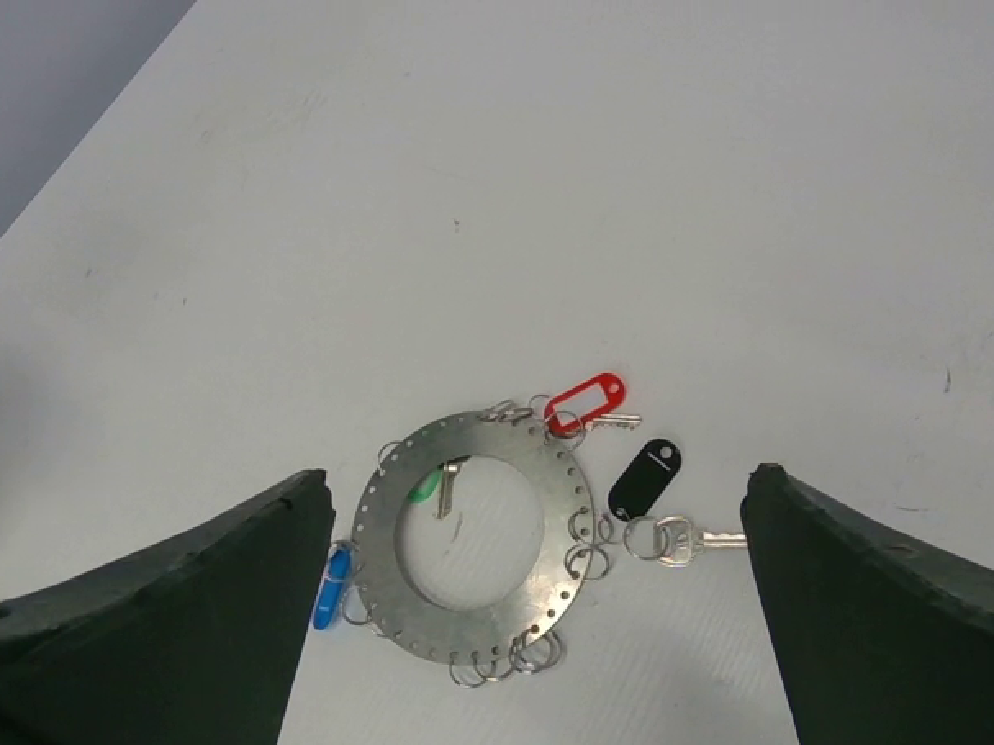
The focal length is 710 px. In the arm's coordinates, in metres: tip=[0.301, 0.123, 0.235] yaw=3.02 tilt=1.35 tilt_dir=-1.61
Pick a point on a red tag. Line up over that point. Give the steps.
Red tag: pixel (591, 400)
Spot straight below the gripper: (696, 627)
Error right in the image ≈ -0.048 m
Error up in the image ≈ 0.127 m
Image right, in the arm's axes = (cos(yaw), sin(yaw)) = (cos(3.02), sin(3.02)) = (-0.993, 0.121)
Image up, in the arm's axes = (-sin(yaw), cos(yaw)) = (-0.121, -0.993)
Move = error right × image right + error up × image up = -0.048 × (-0.993, 0.121) + 0.127 × (-0.121, -0.993) = (0.032, -0.132) m
Target = tip + move = (0.301, 0.123) + (0.032, -0.132) = (0.333, -0.009) m
Distance to move = √(0.032² + (-0.132)²) = 0.136 m
Lined up before moving (within 0.02 m)? 0.136 ≥ 0.02, so no
